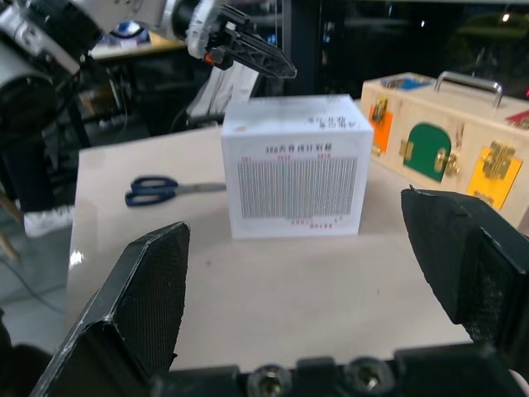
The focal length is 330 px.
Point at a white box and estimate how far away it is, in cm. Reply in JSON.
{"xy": [296, 152], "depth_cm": 35.5}
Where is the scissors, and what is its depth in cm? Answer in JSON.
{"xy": [151, 190], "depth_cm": 49.4}
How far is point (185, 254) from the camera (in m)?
0.098
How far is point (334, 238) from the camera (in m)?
0.425
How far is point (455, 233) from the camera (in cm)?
7.3
